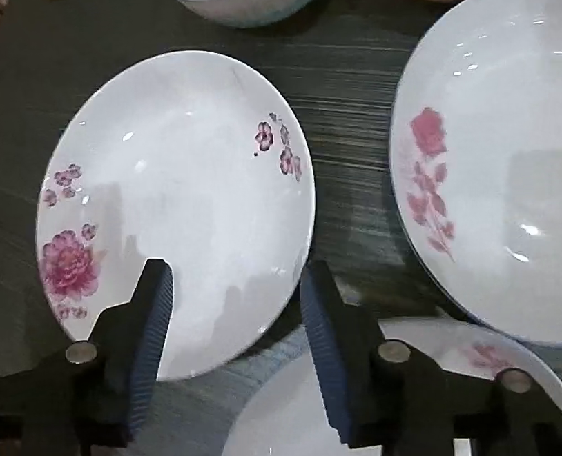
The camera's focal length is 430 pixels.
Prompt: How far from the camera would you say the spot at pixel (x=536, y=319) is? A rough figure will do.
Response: approximately 15 centimeters

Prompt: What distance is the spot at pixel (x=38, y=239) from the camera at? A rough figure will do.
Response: approximately 24 centimeters

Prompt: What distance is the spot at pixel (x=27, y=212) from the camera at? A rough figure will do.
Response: approximately 30 centimeters

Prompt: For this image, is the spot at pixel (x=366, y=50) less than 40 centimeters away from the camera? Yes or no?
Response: yes

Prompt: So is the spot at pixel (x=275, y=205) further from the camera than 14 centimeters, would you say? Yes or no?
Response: yes

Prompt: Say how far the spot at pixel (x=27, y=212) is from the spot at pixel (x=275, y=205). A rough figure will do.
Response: approximately 21 centimeters

